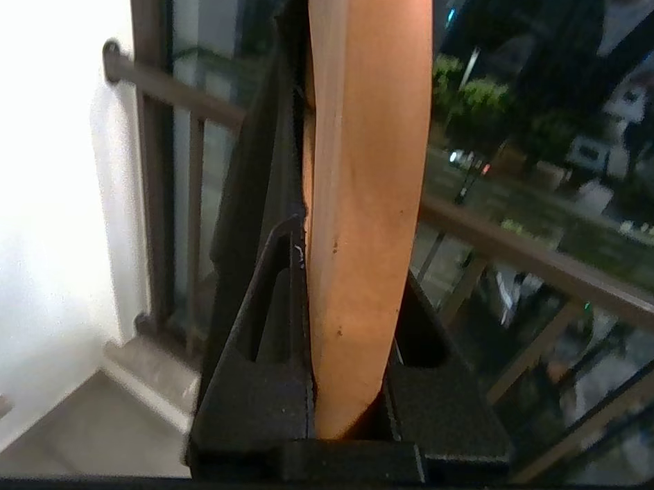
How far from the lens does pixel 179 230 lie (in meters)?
1.07

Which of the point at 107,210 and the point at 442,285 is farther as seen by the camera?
the point at 107,210

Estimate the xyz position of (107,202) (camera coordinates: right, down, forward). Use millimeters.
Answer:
(-504, -99, 1000)

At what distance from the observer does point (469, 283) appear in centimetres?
69.1

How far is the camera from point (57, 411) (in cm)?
134.0

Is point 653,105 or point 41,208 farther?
point 41,208

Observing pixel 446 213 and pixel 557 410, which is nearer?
pixel 446 213

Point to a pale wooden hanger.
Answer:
[363,202]

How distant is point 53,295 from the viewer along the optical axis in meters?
1.05

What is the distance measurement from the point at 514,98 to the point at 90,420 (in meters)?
1.47

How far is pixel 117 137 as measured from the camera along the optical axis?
0.91m

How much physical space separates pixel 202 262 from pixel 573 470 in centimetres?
83.6

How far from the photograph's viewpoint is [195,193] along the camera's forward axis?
0.89 meters

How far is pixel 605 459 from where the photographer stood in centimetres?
77.9

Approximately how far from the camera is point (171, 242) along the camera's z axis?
1.11 metres

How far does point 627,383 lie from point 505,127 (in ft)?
1.34

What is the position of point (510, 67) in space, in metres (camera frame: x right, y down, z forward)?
(0.210, -0.206, 0.547)

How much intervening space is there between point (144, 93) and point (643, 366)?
2.987 ft
